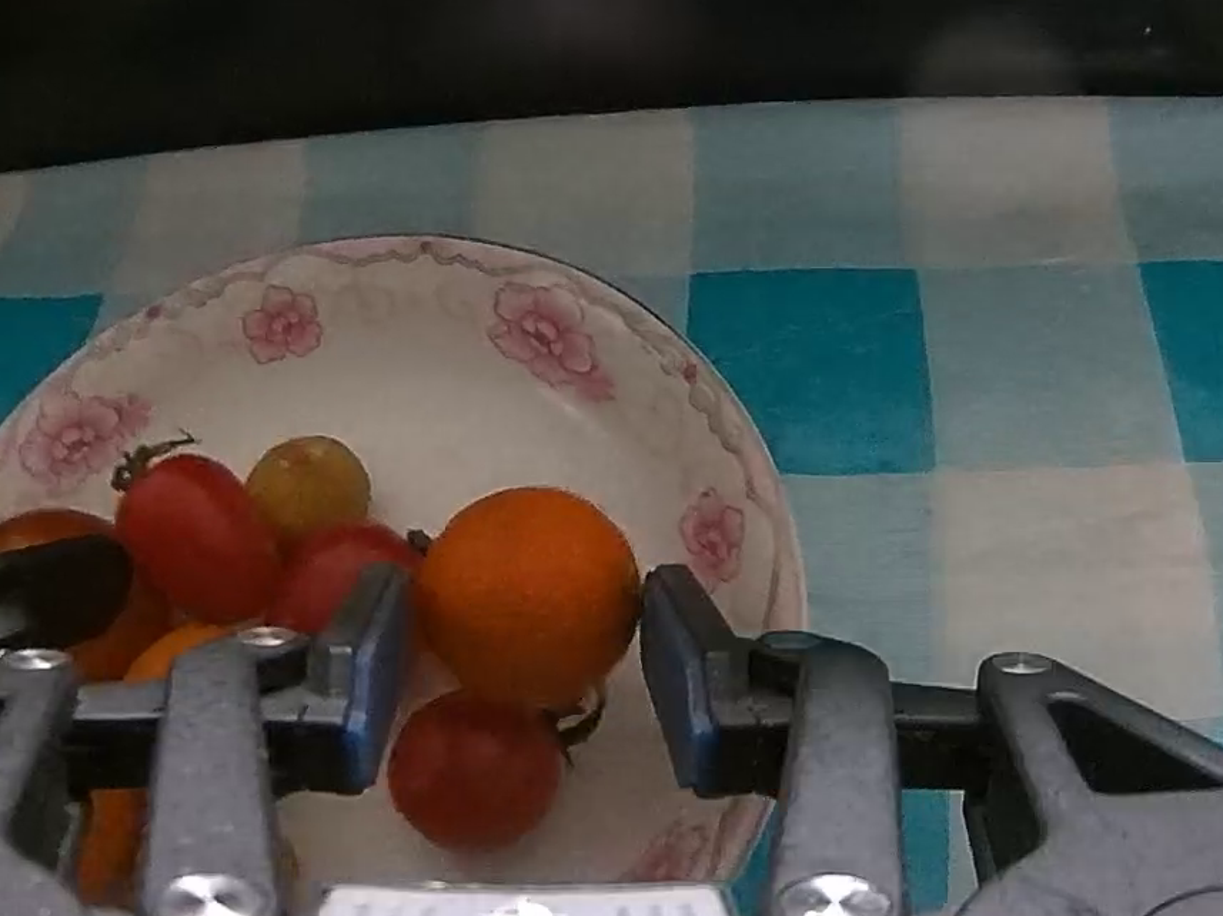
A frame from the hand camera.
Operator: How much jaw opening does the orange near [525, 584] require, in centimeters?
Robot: roughly 2.9 centimeters
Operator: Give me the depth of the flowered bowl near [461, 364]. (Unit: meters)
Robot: Close to 0.235 meters.
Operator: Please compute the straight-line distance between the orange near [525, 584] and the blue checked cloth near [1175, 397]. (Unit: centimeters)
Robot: I'd say 16.3 centimeters.
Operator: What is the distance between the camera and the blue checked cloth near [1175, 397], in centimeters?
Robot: The blue checked cloth near [1175, 397] sits about 20.4 centimeters away.
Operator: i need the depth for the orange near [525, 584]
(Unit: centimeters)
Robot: I'd estimate 13.2 centimeters.
